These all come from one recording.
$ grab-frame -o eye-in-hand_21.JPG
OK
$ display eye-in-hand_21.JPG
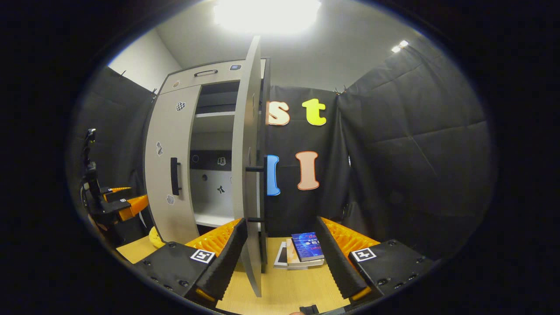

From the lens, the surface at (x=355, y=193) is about 78.1 cm away.
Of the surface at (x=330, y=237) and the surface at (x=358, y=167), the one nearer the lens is the surface at (x=330, y=237).
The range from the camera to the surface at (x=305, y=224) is 87.5 cm.
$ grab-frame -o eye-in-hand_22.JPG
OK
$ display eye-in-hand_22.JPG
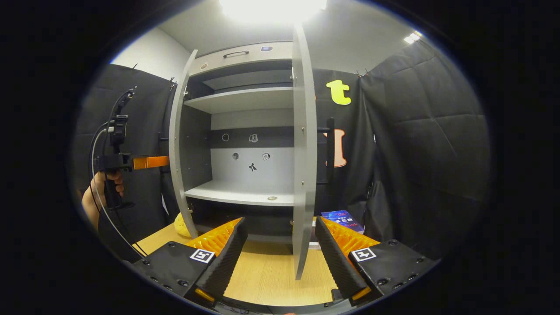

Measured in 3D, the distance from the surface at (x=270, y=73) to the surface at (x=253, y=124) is 30.2 cm.
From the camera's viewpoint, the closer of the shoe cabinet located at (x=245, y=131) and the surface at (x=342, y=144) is the shoe cabinet located at (x=245, y=131).
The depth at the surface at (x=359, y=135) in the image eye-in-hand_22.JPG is 82.9 cm.
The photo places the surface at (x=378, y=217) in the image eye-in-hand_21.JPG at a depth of 57.3 cm.
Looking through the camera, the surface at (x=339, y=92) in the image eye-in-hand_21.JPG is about 91.6 cm away.
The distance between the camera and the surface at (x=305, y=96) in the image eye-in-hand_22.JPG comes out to 17.9 cm.
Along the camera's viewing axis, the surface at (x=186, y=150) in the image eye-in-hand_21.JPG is 30.4 cm out.
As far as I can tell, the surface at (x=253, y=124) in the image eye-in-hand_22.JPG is 67.8 cm from the camera.
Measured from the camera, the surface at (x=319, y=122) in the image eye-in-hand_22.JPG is 85.7 cm away.
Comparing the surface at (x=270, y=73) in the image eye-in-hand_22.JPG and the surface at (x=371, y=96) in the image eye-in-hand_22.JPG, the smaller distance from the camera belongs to the surface at (x=270, y=73) in the image eye-in-hand_22.JPG.
